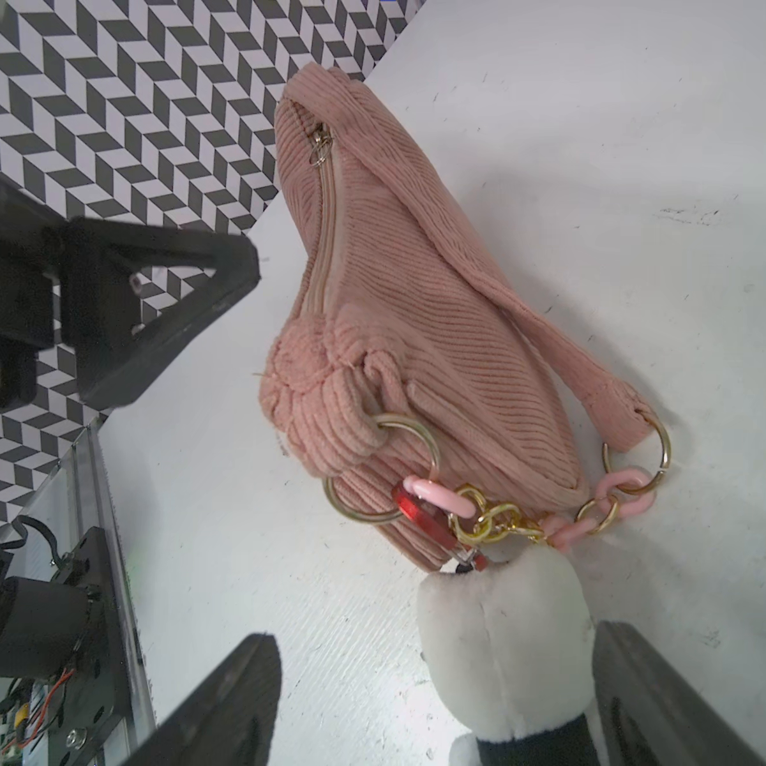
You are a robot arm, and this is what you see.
How would the gripper need to translate, in its own coordinates, for its tips to touch the zipper? Roughly is fine. Don't use digits.
Answer: left by two inches, up by four inches, forward by eight inches
After a 1 inch push forward along its pointing axis, is the end effector still shy of the bag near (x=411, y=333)? (Y/N)
Answer: Y
Do the fingers need to come up or go down in the wrist cam's view to aim at the bag?
Answer: up
